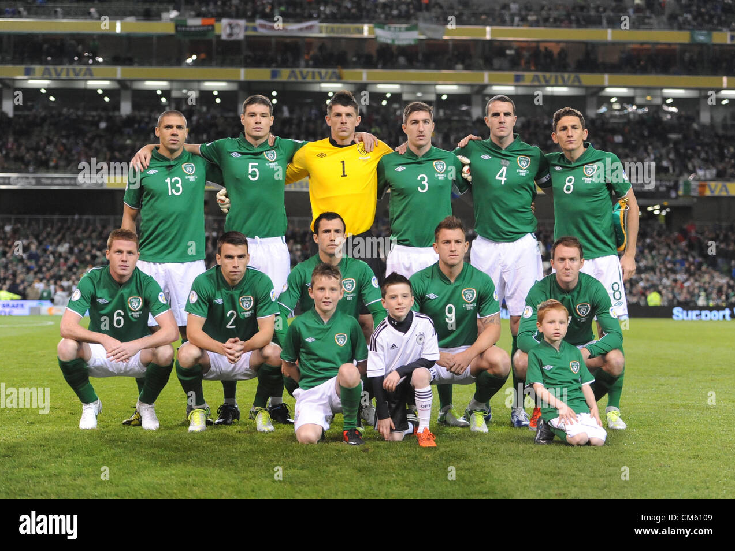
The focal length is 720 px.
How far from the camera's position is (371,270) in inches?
225

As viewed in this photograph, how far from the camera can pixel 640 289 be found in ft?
92.6

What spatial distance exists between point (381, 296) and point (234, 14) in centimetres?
3167

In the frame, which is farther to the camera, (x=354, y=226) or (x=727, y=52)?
(x=727, y=52)

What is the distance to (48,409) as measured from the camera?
6.60 meters

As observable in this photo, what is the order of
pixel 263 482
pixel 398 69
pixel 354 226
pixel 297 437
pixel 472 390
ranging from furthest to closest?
pixel 398 69 → pixel 472 390 → pixel 354 226 → pixel 297 437 → pixel 263 482

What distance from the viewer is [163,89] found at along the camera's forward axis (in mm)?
34914

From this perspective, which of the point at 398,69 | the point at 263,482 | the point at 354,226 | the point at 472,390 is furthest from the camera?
the point at 398,69

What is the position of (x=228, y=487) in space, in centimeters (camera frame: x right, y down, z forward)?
(-74, 112, 380)

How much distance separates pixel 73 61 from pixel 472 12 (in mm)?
18849

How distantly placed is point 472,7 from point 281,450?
34.8m

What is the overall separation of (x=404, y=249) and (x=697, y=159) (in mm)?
31650

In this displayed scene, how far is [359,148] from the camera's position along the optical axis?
245 inches

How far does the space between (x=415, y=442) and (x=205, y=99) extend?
33.0 metres

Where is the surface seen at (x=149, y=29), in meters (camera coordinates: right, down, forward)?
(-9.91, -11.17, 32.60)

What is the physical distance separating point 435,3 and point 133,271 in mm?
32827

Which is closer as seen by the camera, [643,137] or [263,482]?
[263,482]

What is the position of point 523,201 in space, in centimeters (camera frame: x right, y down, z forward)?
(136, -65, 629)

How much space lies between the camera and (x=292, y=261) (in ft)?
95.7

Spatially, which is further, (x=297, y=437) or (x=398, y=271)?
(x=398, y=271)

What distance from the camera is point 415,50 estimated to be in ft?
117

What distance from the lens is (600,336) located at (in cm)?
617

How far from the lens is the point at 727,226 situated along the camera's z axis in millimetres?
33415
